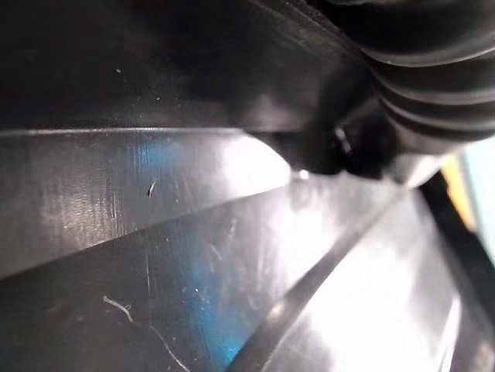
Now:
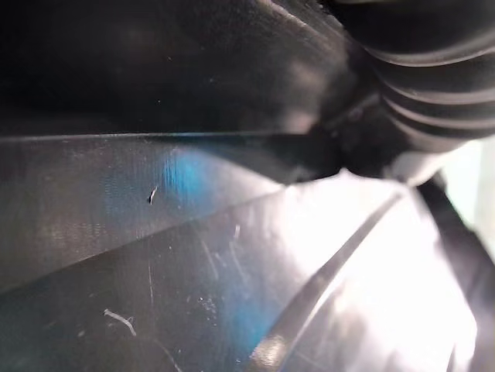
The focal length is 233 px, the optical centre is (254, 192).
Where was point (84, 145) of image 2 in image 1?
moved
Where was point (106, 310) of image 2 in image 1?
moved
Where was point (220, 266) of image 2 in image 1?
moved
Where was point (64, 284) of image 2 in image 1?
moved
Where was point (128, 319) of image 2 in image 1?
moved
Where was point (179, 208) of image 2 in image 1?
moved
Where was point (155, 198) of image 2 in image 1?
moved
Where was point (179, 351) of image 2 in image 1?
moved
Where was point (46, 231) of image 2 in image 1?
moved
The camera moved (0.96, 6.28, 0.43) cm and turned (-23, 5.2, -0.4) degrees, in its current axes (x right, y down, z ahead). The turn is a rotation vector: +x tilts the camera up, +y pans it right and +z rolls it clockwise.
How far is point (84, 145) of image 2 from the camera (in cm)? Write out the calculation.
In image 1: it moved, so can't triangulate
Estimated depth ≈ 7.4 cm
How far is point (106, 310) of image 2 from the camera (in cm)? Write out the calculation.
In image 1: it moved, so can't triangulate
Estimated depth ≈ 6.3 cm
